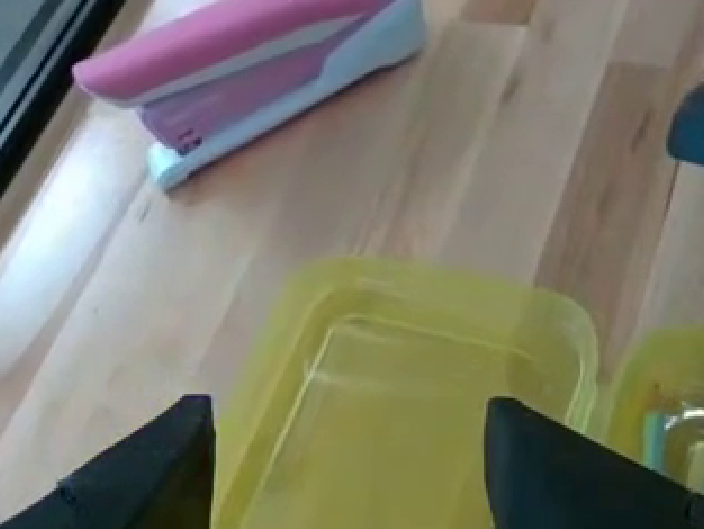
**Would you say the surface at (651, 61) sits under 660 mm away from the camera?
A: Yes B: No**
A: Yes

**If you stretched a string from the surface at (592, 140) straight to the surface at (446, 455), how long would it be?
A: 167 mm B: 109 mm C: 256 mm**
A: 167 mm

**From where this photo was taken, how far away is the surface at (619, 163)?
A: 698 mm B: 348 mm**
B: 348 mm

